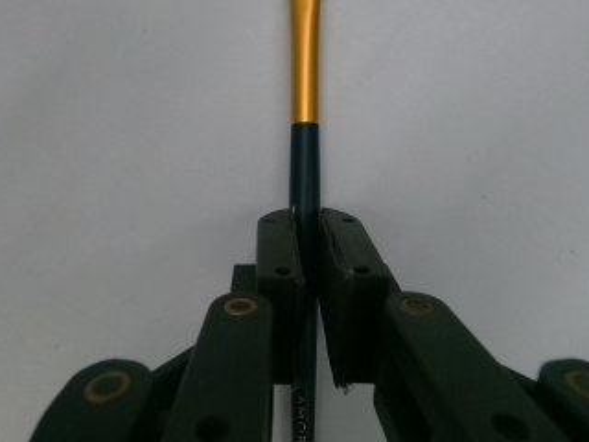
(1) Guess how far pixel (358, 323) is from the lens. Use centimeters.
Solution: 7.6 cm
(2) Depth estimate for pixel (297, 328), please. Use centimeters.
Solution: 7.6 cm
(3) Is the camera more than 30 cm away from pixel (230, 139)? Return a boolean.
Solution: false
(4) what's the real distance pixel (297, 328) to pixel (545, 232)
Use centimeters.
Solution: 8.1 cm
